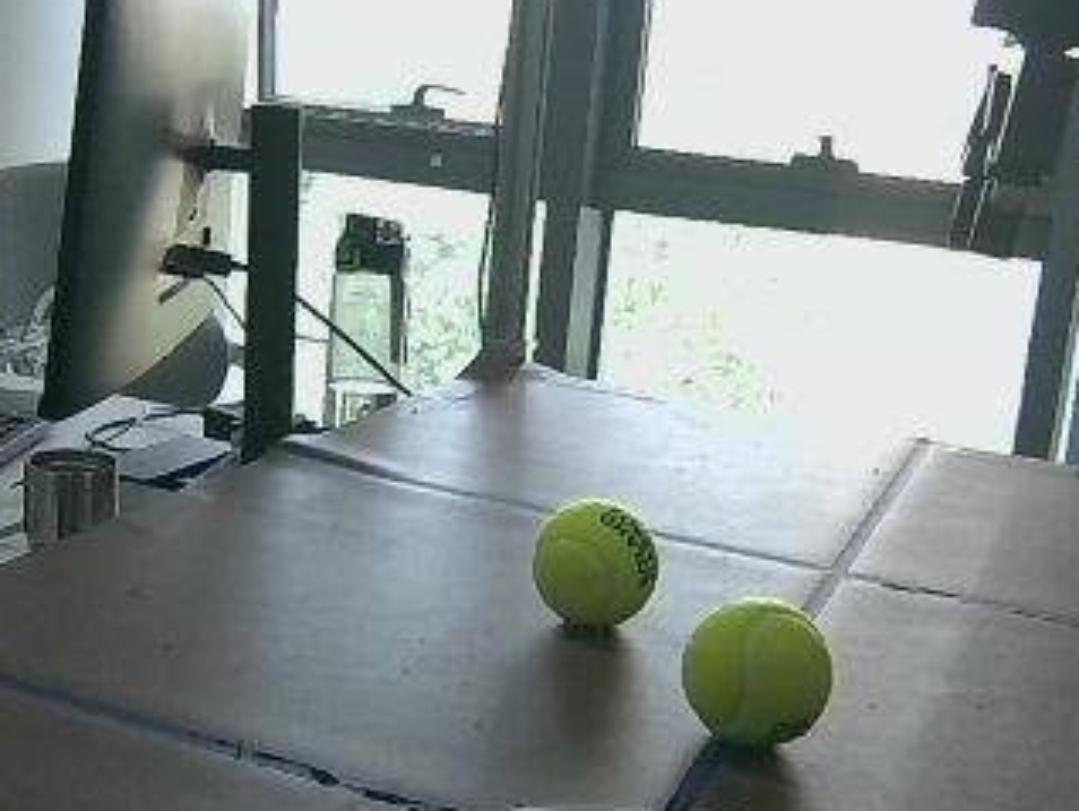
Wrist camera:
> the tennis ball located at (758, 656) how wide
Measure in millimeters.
64
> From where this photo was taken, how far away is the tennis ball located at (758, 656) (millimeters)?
695
